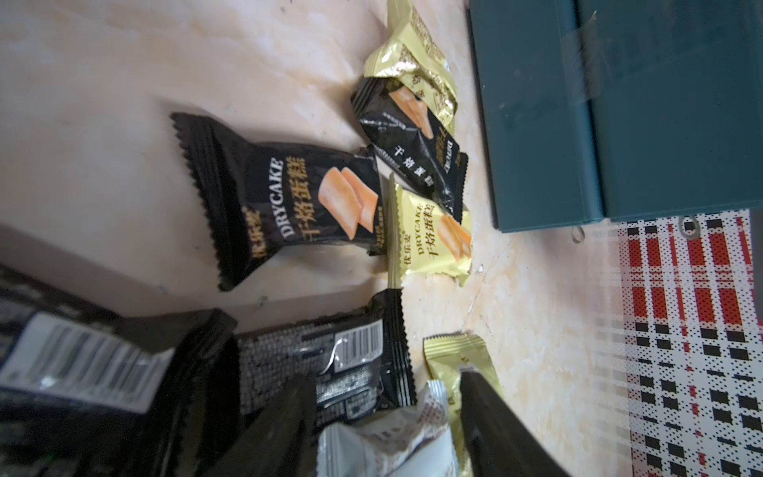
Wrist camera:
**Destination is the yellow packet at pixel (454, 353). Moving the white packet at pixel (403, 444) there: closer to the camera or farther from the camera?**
farther

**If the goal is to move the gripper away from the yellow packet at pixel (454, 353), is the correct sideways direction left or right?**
left

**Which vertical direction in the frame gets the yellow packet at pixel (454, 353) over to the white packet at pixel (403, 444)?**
down

